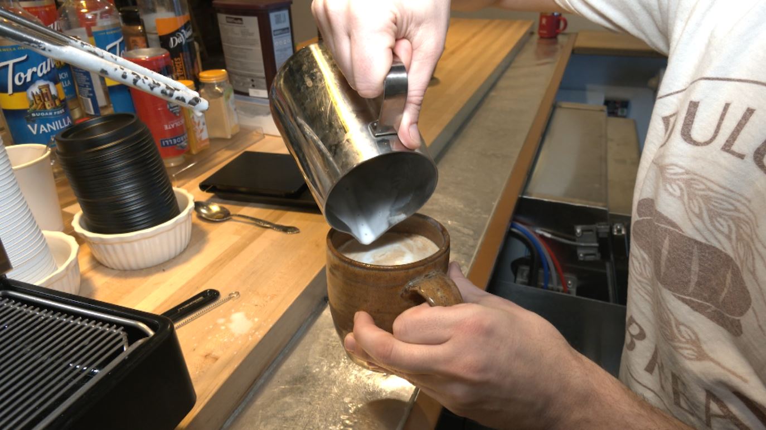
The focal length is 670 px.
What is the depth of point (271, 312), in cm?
56.7
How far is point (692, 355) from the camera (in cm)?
51.4
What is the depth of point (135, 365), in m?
0.400
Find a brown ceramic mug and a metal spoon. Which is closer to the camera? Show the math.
Brown ceramic mug: pixel (389, 279), depth ≈ 46.7 cm
Metal spoon: pixel (227, 215), depth ≈ 69.0 cm
Depths: 46.7 < 69.0
Closer: brown ceramic mug
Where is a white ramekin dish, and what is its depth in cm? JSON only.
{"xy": [142, 239], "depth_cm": 58.7}
